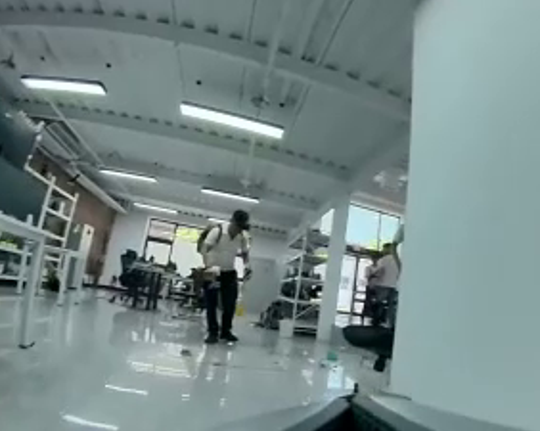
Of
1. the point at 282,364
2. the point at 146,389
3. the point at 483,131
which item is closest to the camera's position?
the point at 483,131

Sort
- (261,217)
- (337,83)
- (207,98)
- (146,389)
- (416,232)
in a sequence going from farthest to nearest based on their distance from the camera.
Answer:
(261,217) → (207,98) → (337,83) → (146,389) → (416,232)

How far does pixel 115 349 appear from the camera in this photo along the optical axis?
7.309 feet

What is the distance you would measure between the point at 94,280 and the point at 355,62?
567.6 cm

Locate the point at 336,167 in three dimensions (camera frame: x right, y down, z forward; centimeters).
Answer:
(113.4, -86.3, 501.8)

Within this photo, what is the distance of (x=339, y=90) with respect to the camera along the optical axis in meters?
2.974

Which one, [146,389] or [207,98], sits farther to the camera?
[207,98]

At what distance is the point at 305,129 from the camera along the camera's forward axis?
4250 millimetres

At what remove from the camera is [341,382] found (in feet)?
6.702

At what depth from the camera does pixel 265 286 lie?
502.2 cm

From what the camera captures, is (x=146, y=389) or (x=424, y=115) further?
(x=146, y=389)

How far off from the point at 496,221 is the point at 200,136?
15.643ft

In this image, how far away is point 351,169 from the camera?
4999mm

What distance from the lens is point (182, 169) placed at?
233.44 inches

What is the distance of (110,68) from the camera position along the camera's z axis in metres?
3.684

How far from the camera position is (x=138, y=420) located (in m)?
1.153

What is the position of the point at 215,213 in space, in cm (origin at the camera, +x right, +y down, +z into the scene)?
(-102.0, -4.2, 556.8)

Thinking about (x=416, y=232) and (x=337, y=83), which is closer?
(x=416, y=232)

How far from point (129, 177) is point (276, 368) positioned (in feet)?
15.590

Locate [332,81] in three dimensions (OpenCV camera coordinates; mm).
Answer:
(610, -1460, 2979)

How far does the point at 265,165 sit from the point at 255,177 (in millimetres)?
438

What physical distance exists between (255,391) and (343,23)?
3093 millimetres

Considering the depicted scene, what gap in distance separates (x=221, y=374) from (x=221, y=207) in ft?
12.670
